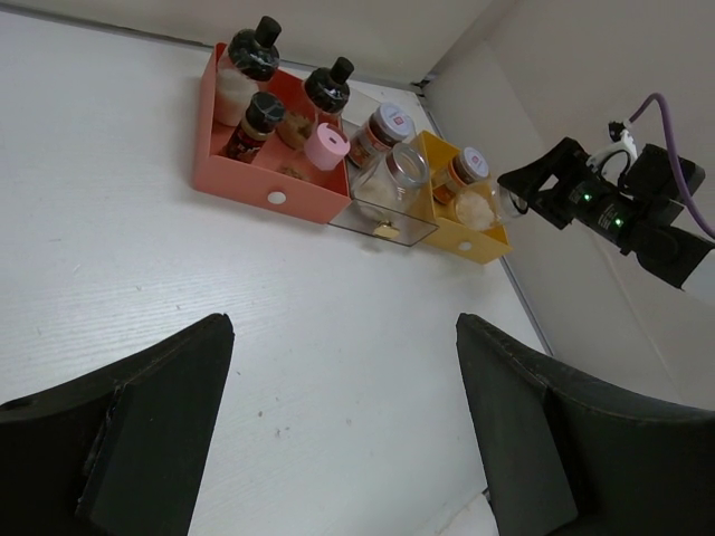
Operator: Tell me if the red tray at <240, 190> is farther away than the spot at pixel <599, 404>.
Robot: Yep.
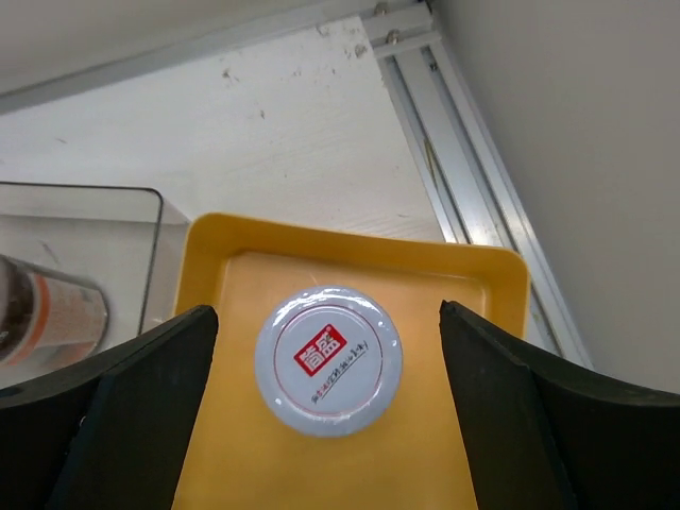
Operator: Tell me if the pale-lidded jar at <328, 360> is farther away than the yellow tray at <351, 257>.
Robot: Nope.
